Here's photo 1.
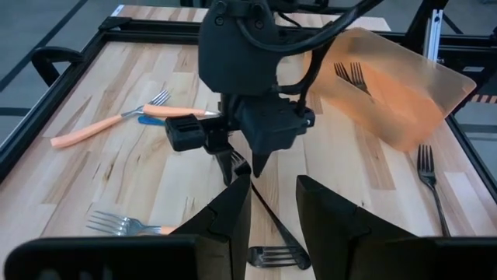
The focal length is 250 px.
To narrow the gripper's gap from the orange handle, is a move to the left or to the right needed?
Left

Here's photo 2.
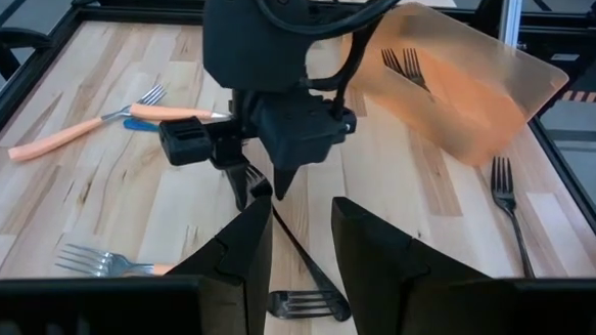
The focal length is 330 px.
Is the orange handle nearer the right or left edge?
Left

